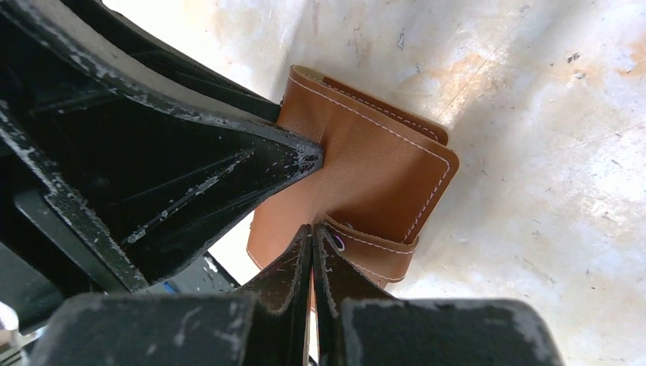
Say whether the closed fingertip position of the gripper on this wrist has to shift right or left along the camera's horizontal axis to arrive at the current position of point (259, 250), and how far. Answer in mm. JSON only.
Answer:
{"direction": "left", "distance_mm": 30}

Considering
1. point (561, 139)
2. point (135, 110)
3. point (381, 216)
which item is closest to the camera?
point (135, 110)

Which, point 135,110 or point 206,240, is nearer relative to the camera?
point 135,110

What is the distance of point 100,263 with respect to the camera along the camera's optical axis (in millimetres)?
83

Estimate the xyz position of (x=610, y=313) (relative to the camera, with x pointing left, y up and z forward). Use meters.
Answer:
(-0.098, -0.044, 0.111)

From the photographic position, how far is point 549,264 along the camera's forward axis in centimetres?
11.7

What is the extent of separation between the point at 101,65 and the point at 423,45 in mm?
101

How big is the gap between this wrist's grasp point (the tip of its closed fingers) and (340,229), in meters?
0.019

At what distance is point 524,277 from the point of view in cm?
12.3

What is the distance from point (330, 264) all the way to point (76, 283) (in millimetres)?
68

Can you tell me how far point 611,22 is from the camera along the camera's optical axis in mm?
91

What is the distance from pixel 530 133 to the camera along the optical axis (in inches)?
4.27

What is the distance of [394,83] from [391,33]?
0.018 metres

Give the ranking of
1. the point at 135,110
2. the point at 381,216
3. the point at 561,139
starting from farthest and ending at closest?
the point at 381,216
the point at 561,139
the point at 135,110

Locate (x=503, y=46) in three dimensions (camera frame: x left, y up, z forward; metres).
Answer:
(-0.058, 0.045, 0.106)

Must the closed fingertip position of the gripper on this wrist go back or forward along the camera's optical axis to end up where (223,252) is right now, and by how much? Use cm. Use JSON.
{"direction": "forward", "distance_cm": 7.2}

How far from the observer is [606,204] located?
0.103 metres

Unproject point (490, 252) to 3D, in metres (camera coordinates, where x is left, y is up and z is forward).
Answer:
(-0.065, -0.026, 0.127)

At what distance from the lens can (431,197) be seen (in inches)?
4.65

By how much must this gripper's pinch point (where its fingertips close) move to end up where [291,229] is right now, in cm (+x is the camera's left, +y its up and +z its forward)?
(1.1, -0.1, 1.1)

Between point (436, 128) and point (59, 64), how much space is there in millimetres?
110

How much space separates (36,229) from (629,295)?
0.172 m

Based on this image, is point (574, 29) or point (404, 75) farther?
point (404, 75)

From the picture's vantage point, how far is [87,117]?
71 mm

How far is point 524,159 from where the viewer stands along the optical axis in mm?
112

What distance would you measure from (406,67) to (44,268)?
0.412 feet

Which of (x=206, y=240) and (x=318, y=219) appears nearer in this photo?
(x=206, y=240)
